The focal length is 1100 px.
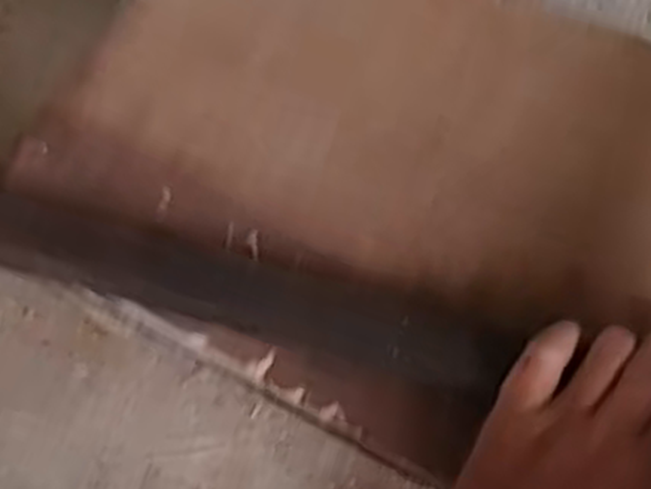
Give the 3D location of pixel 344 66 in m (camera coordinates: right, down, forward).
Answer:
(0.010, -0.084, 0.514)

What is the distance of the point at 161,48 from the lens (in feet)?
1.720

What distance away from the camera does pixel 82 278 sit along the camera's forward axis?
48.2 centimetres

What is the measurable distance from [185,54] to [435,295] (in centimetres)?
16.7

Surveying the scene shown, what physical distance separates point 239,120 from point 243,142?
0.039 feet

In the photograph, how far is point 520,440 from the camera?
40.4 centimetres

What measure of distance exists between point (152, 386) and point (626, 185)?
0.333 m

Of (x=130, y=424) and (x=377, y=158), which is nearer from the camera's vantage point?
(x=377, y=158)

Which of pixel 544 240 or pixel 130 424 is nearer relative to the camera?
pixel 544 240

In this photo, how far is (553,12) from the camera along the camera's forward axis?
1.660 ft

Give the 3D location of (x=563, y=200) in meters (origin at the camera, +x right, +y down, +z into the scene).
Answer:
(0.106, -0.019, 0.478)

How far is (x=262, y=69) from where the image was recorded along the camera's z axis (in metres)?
0.518

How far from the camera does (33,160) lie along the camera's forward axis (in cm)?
50.7

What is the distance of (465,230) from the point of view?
479mm

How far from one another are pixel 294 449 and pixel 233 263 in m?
0.214

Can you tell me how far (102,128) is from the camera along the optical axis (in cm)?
51.2

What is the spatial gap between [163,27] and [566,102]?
195 mm

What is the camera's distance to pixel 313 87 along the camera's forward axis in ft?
1.683

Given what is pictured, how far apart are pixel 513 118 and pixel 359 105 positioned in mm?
71

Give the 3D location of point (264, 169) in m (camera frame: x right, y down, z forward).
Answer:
(-0.026, -0.034, 0.500)
